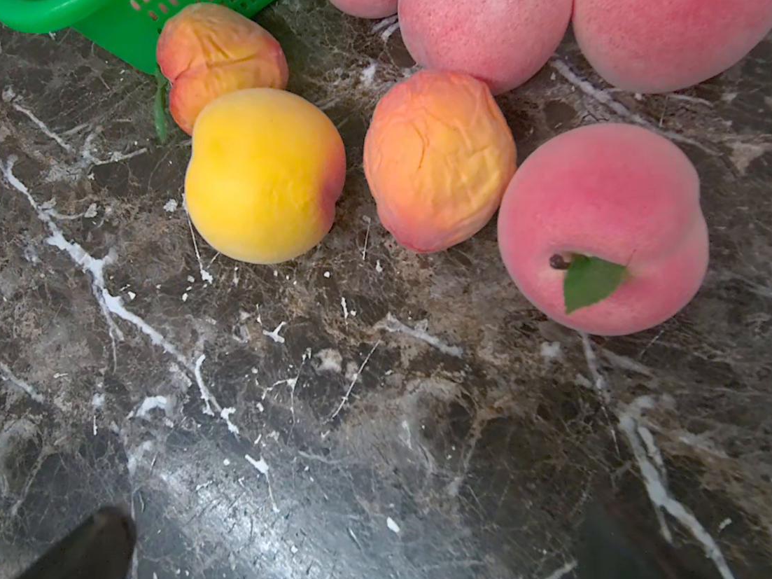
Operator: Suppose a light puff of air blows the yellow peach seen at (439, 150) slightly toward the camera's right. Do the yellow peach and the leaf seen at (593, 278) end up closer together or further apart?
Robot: closer together
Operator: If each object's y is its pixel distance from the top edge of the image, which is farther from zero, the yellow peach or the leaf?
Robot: the leaf
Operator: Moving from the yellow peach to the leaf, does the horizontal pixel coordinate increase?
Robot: yes
